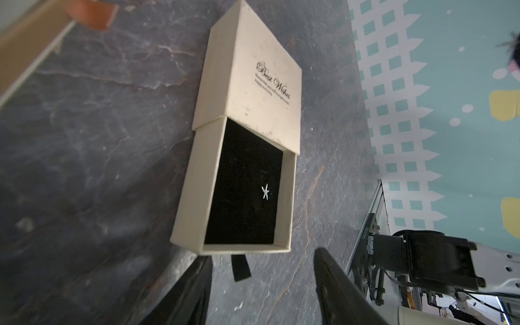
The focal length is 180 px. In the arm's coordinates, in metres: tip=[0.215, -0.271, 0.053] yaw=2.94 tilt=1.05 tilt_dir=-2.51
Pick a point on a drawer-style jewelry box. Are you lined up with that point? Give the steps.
Drawer-style jewelry box: pixel (253, 84)
Where the gripper would land, going straight down: (247, 256)
Offset right in the image ≈ -0.001 m
Offset up in the image ≈ 0.099 m
Image right, in the arm's axes = (cos(yaw), sin(yaw)) = (cos(2.94), sin(2.94)) = (-0.980, 0.200)
Image up, in the arm's axes = (-sin(yaw), cos(yaw)) = (-0.200, -0.980)
Move = offset right × image right + offset up × image up = -0.001 × (-0.980, 0.200) + 0.099 × (-0.200, -0.980) = (-0.019, -0.097) m
Goal = tip + move = (0.215, -0.271) + (-0.019, -0.097) = (0.196, -0.368) m
Distance to move = √((-0.019)² + (-0.097)²) = 0.099 m
Lined up (within 0.02 m)? 0.099 ≥ 0.02, so no
